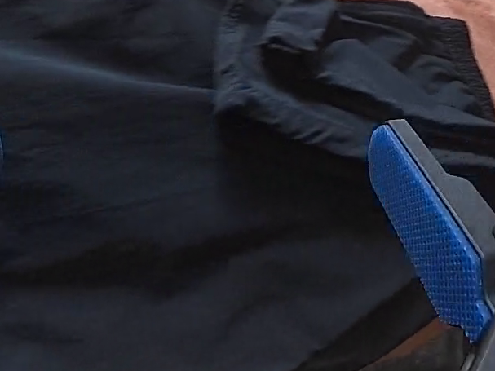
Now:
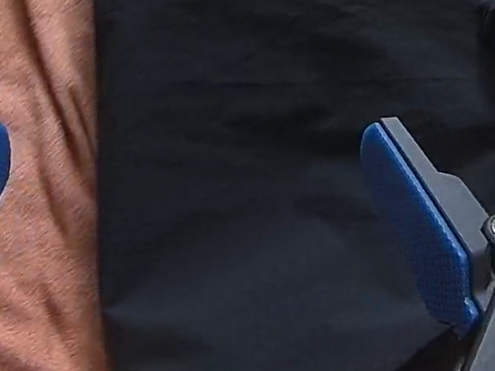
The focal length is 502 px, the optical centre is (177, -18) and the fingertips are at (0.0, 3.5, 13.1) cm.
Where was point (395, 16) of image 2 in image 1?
[88, 147]
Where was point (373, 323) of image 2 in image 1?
out of view
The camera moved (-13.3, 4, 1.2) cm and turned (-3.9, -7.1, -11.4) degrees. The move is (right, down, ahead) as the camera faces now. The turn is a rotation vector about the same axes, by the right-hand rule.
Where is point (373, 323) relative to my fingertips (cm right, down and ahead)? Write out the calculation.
Same point in image 1: out of view, so can't triangulate
Depth by eye ≈ 16.0 cm
Right of the camera ≈ 8.1 cm
Down from the camera ≈ 14.0 cm
Offset = (right, down, depth) - fingertips = (8.1, 14.0, 16.0) - (0.0, 3.5, 13.1) = (8.1, 10.5, 2.9) cm
Between the fingers? no
